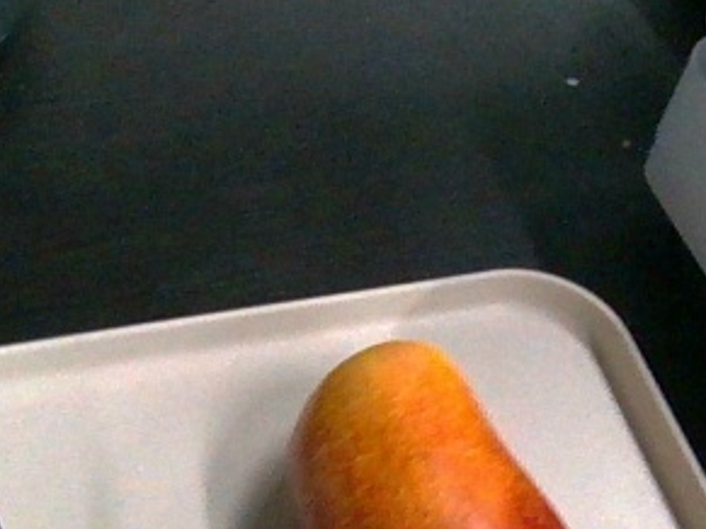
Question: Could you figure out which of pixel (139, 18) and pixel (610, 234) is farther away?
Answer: pixel (139, 18)

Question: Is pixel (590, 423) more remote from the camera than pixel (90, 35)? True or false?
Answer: False

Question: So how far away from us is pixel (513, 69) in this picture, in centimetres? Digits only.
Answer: 41.3

